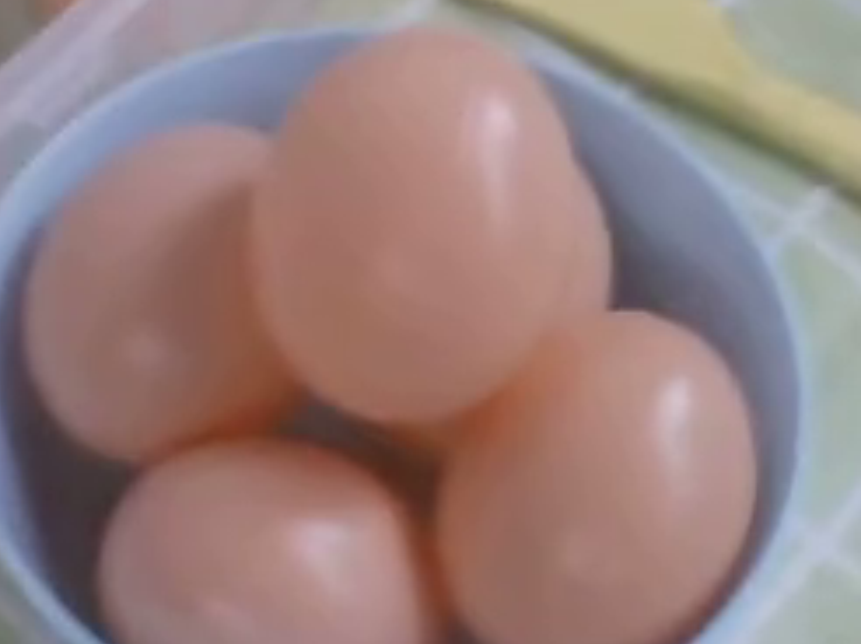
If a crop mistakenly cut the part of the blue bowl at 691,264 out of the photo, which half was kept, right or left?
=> left
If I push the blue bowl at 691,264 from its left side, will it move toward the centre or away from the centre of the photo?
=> away from the centre
